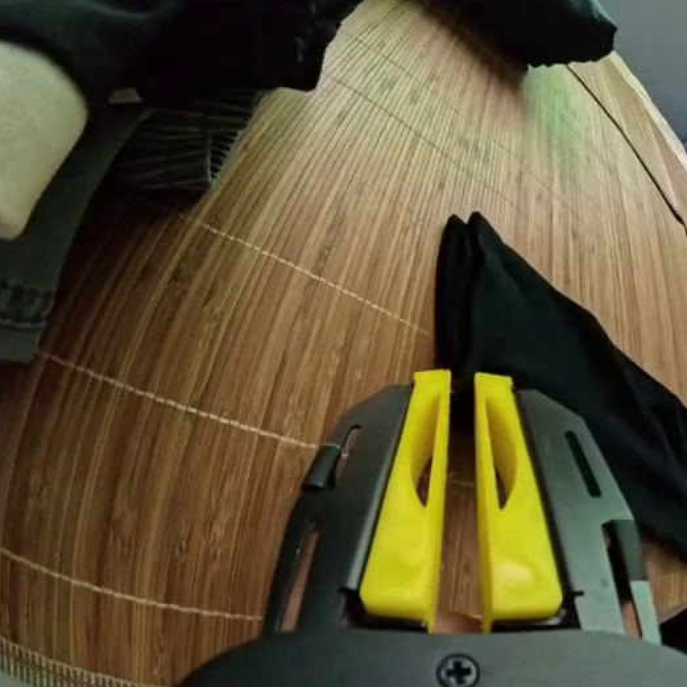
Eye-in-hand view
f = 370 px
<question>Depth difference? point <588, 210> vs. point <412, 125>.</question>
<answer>8.4 cm</answer>
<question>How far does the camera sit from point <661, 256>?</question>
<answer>37.3 cm</answer>
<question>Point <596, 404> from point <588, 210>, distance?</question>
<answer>19.0 cm</answer>
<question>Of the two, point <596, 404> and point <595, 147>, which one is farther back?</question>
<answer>point <595, 147></answer>
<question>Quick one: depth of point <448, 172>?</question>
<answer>19.3 cm</answer>
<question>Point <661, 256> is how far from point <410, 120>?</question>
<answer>42.7 cm</answer>
